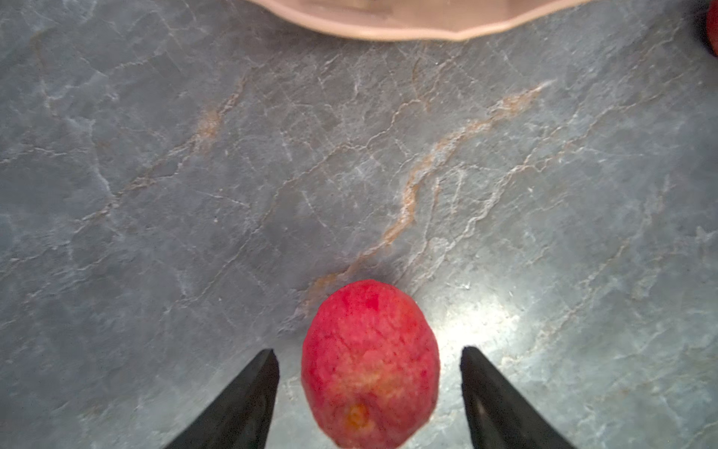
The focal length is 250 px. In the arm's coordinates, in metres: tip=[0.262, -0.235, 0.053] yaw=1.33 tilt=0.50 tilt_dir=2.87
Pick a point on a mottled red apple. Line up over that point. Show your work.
Mottled red apple: at (370, 351)
Where the gripper would land: (359, 367)
Gap right in the image ≈ 0.004 m
Gap up in the image ≈ 0.008 m
Image right, in the arm's axes = (cos(yaw), sin(yaw)) = (cos(1.33), sin(1.33)) = (0.238, 0.971)
Image up, in the arm's axes = (-sin(yaw), cos(yaw)) = (-0.971, 0.238)
Move = gap right × image right + gap up × image up = 0.004 × (0.238, 0.971) + 0.008 × (-0.971, 0.238) = (-0.007, 0.006) m
New position = tip + move = (0.262, -0.235) + (-0.007, 0.006) = (0.255, -0.229) m
Length of the move = √((-0.007)² + 0.006²) = 0.009 m
Lined up before the move (within 0.02 m)? 0.009 < 0.02, so yes
